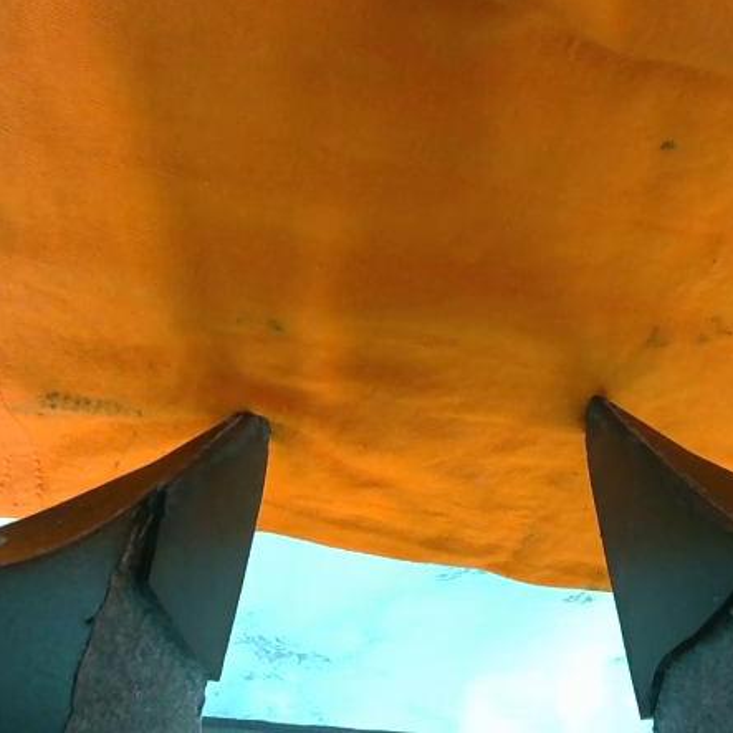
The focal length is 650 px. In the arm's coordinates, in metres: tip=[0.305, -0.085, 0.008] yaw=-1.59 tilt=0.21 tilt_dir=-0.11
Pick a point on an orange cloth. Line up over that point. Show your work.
Orange cloth: at (391, 196)
Where the gripper would land: (424, 414)
Gap right in the image ≈ -0.005 m
Gap up in the image ≈ 0.057 m
Image right, in the arm's axes = (cos(yaw), sin(yaw)) = (cos(-1.59), sin(-1.59)) = (-0.019, -1.000)
Image up, in the arm's axes = (-sin(yaw), cos(yaw)) = (1.000, -0.019)
Move = gap right · image right + gap up · image up = -0.005 · (-0.019, -1.000) + 0.057 · (1.000, -0.019) = (0.057, 0.004) m
Target = tip + move = (0.305, -0.085) + (0.057, 0.004) = (0.362, -0.081) m
Distance to move = √(0.057² + 0.004²) = 0.057 m
Lined up to begin with (within 0.02 m)? 0.057 ≥ 0.02, so no
